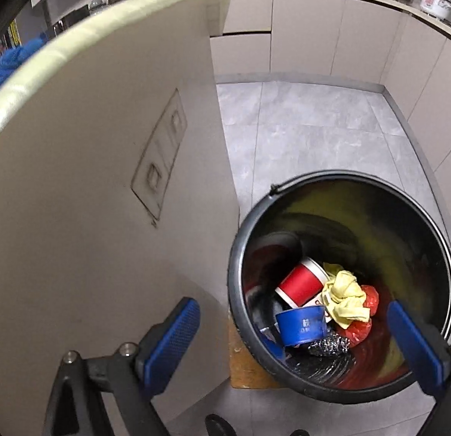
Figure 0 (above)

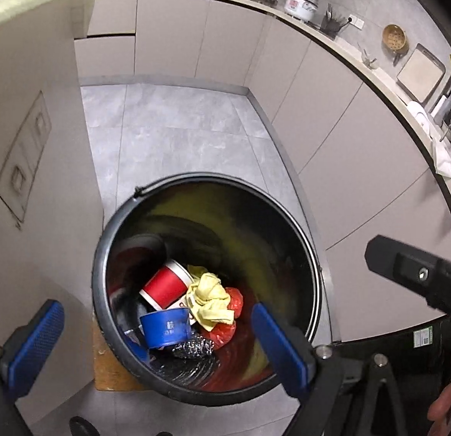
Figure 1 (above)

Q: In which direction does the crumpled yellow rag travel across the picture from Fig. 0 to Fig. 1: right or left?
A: Left
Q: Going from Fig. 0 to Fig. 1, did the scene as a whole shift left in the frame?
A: Yes
